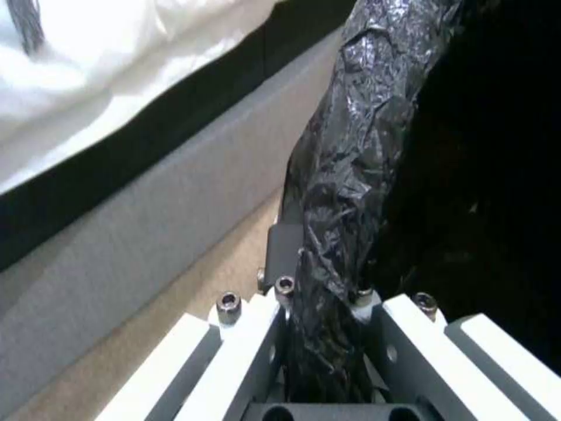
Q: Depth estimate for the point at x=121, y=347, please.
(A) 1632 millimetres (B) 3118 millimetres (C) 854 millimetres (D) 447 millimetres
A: D
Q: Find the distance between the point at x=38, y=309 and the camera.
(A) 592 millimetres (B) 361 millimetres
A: B
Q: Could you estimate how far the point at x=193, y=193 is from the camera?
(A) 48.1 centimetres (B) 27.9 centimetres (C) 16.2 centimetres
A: A
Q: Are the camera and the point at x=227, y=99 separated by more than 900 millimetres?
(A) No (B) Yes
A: A
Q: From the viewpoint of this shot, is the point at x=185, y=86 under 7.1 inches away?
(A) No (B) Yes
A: A
